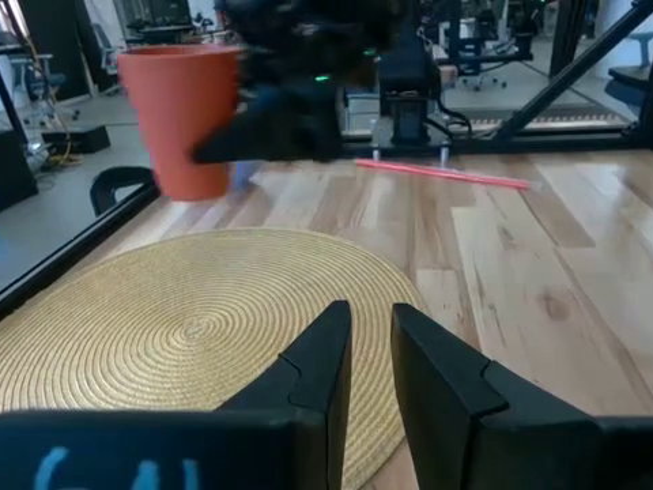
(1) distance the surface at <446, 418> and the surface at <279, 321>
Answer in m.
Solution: Around 0.316 m.
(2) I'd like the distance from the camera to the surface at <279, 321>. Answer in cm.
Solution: Roughly 37.7 cm.
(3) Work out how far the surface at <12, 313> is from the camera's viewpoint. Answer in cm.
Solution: Close to 41.9 cm.
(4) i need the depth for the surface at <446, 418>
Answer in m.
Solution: The depth is 0.069 m.
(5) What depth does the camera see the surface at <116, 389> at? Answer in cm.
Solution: Somewhere near 32.1 cm.
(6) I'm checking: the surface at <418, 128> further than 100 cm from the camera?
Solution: No.
